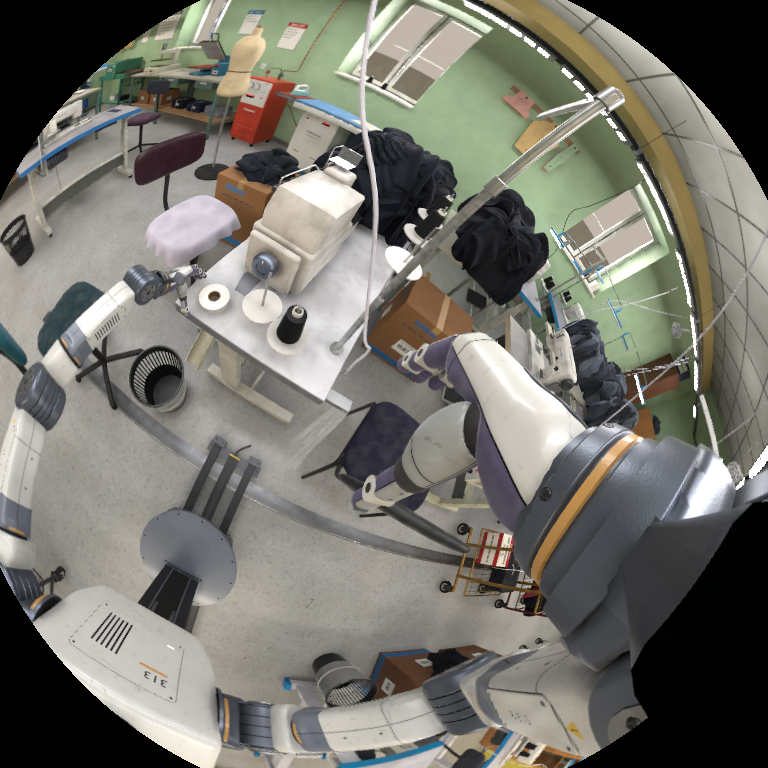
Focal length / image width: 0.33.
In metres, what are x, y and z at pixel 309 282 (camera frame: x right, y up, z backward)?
(-0.256, 0.348, -0.808)

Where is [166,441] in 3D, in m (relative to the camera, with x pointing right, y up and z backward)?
(-1.115, -0.295, -0.959)

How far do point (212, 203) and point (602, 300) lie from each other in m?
4.374

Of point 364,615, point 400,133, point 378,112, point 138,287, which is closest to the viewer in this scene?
point 138,287

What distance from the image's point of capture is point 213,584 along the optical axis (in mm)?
674

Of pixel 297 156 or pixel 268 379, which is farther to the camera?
pixel 297 156

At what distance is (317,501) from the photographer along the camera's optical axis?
1301mm

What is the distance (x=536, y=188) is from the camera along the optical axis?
6.289ft

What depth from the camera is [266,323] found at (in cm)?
62.0

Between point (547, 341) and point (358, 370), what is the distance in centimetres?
129.4

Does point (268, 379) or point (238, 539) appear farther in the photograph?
point (268, 379)

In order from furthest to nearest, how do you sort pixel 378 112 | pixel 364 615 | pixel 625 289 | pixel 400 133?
pixel 625 289 > pixel 378 112 > pixel 364 615 > pixel 400 133

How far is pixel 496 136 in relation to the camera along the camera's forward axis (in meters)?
1.603

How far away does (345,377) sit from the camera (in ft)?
5.435

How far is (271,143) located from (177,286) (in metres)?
3.539

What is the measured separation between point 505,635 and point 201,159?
6105 millimetres

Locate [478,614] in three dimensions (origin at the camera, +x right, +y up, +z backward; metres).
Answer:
(0.849, -2.070, -1.529)

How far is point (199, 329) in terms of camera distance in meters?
1.199

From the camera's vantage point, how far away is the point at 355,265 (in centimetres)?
95.0

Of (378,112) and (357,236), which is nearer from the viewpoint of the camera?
(357,236)

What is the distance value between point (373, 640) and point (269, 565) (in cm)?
90.9

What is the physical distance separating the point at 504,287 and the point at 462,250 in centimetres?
33.3

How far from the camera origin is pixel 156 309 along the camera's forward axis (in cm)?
108.4
